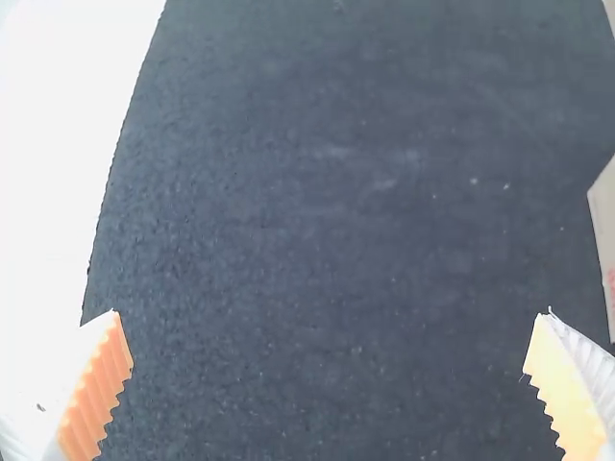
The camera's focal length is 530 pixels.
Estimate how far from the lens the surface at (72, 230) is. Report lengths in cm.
39.0 centimeters
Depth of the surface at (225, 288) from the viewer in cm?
35.5 centimeters
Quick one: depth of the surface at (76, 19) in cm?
50.0 centimeters
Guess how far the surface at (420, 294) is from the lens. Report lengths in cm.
35.5 centimeters
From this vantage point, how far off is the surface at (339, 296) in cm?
35.4 centimeters
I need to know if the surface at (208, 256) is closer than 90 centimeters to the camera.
Yes
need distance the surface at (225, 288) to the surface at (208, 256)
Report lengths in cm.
2.7 centimeters
